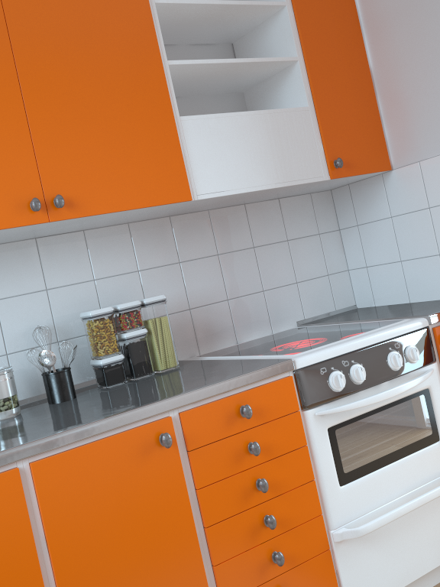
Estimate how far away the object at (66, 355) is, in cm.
214.6
